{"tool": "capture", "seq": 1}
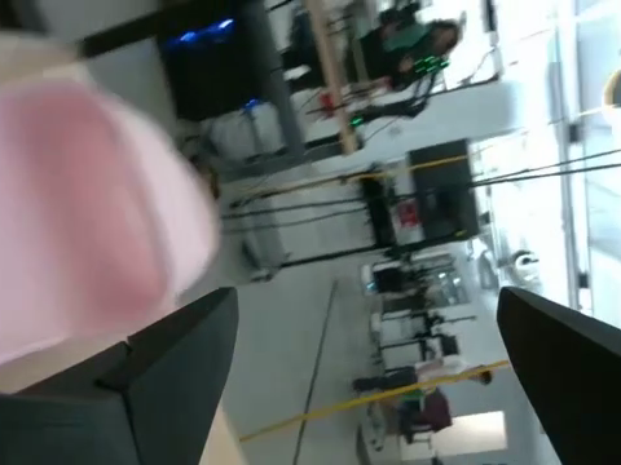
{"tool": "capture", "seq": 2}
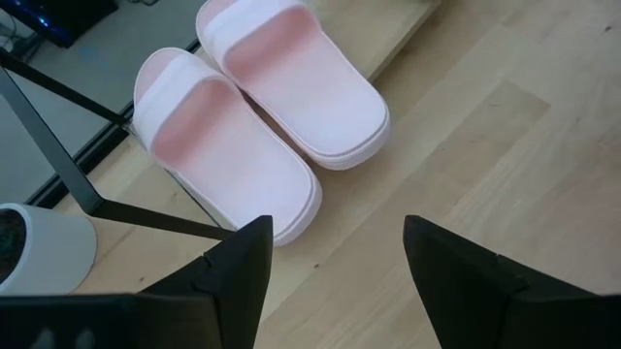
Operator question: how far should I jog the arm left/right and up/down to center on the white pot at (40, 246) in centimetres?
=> Just 28.6 cm left and 11.8 cm down.
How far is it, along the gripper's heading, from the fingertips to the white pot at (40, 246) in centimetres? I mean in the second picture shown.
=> About 17.4 cm, forward only.
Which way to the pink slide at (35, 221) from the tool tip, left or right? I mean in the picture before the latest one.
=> That's left.
